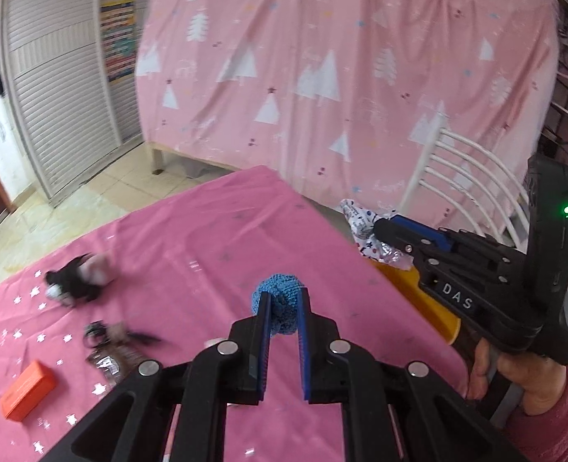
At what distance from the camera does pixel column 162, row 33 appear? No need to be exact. Depth: 94 cm.
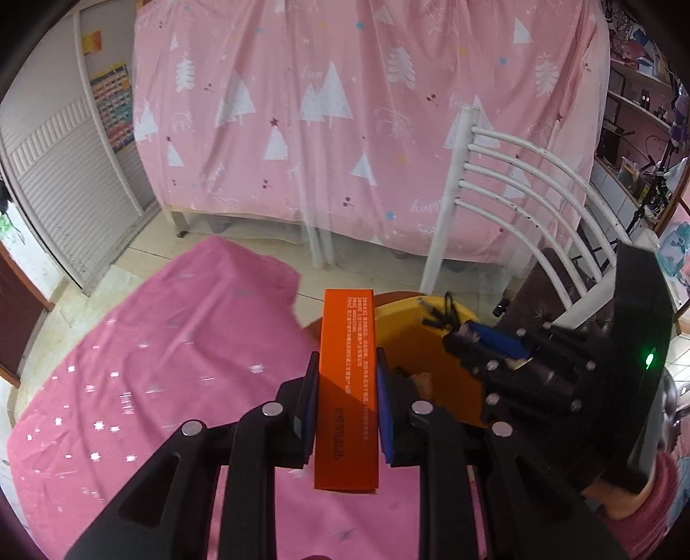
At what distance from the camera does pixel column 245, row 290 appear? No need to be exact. Depth: 23 cm.
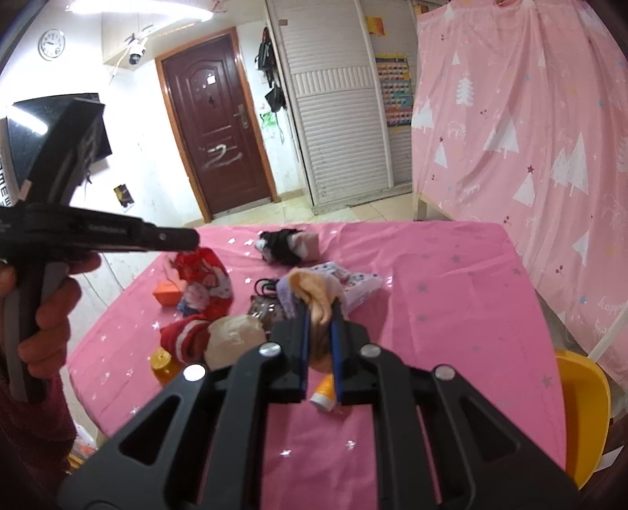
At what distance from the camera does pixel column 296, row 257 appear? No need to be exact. Depth: 28 cm.
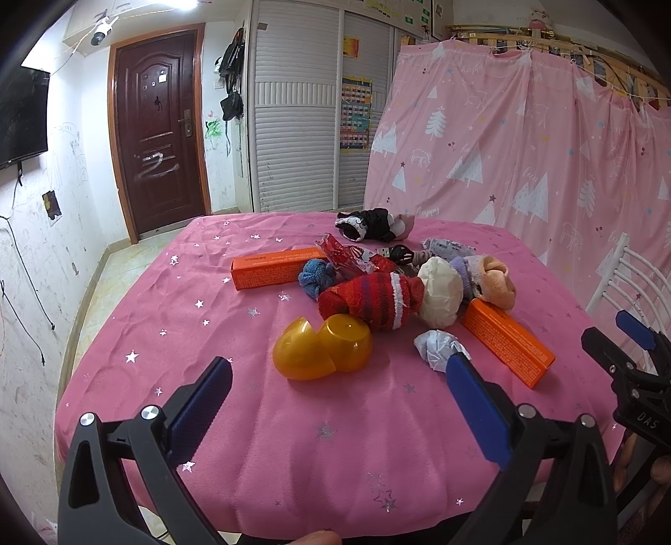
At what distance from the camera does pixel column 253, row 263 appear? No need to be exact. Depth: 23 cm.
